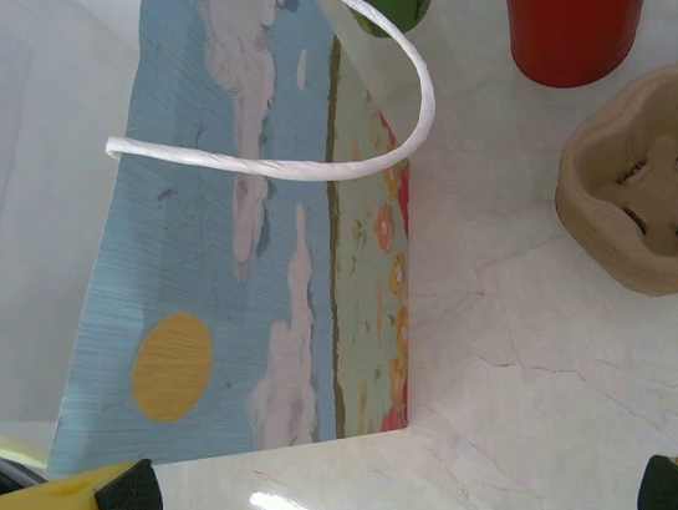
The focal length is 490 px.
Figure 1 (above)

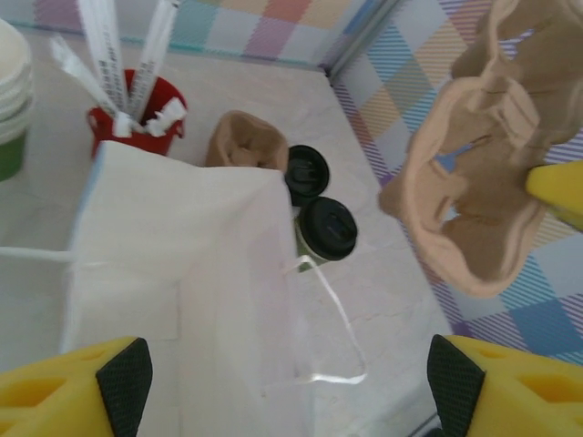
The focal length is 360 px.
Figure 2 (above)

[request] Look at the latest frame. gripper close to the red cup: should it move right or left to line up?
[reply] left
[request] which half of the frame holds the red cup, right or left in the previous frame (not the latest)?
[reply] right
